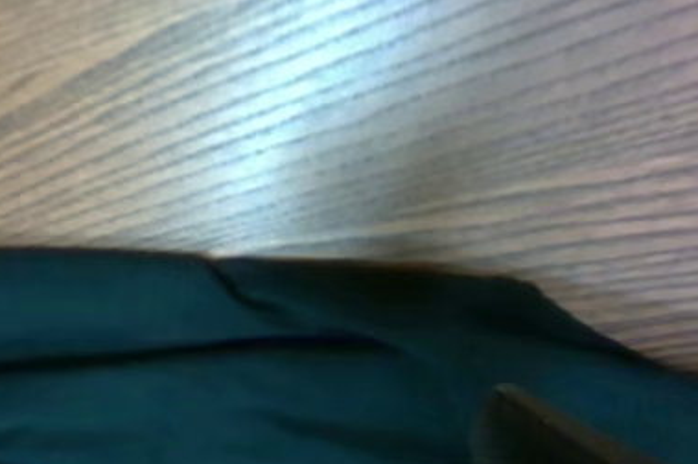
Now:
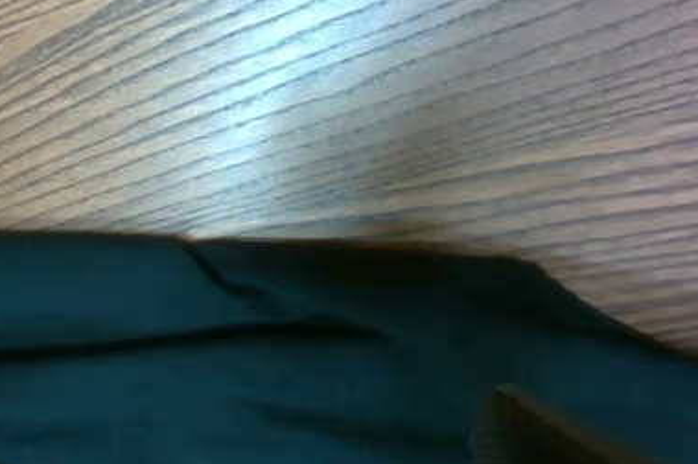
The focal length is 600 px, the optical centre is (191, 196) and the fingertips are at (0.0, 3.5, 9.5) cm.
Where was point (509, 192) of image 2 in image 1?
[507, 217]
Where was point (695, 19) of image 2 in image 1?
[672, 63]
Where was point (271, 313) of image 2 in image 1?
[287, 327]
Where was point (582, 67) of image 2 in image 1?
[572, 104]
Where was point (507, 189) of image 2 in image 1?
[505, 215]
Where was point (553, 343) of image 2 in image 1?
[550, 357]
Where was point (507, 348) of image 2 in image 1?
[506, 363]
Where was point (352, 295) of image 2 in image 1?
[362, 311]
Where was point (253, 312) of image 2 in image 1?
[270, 325]
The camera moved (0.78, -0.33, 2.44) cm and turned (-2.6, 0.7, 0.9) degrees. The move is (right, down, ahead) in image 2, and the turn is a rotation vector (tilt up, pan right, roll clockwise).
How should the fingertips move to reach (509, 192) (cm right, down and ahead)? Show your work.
Match in image 1: (507, 217)
Lens distortion: small
Corrected for the turn = (507, 217) rotated by (2.6, -0.7, -0.9) degrees = (498, 185)
Parallax in x = 498 - 509 = -11 px
Pixels from centre = 498 - 191 = 307 px
Depth = (focal length × move right - pixels from centre × move ahead) / parallax = (600 × 0.78 - 307 × 2.44) / (-11) = (468 - 749.08) / (-11) = -281.08 / (-11) = 25.6 cm
Right of the camera = (x - centre x) × depth / focal length = (509 - 191) × 25.6 / 600 = 13.6 cm
Down from the camera = (y - centre y) × depth / focal length = (192 - 196) × 25.6 / 600 = -0.2 cm
Offset = (right, down, depth) - fingertips = (13.6, -0.2, 25.6) - (0.0, 3.5, 9.5) = (13.6, -3.7, 16.1) cm
Between the fingers? no
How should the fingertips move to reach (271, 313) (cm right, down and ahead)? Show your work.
Match in image 1: (287, 327)
Lens distortion: small
Corrected for the turn = (287, 327) rotated by (2.6, -0.7, -0.9) degrees = (281, 297)
Parallax in y = 297 - 313 = -16 px
Pixels from centre = 297 - 196 = 101 px
Depth = (focal length × move down - pixels from centre × move ahead) / parallax = (600 × (-0.33) - 101 × 2.44) / (-16) = (-198 - 246.44) / (-16) = -444.44 / (-16) = 27.8 cm
Right of the camera = (x - centre x) × depth / focal length = (271 - 191) × 27.8 / 600 = 3.7 cm
Down from the camera = (y - centre y) × depth / focal length = (313 - 196) × 27.8 / 600 = 5.4 cm
Offset = (right, down, depth) - fingertips = (3.7, 5.4, 27.8) - (0.0, 3.5, 9.5) = (3.7, 1.9, 18.3) cm
Between the fingers? no
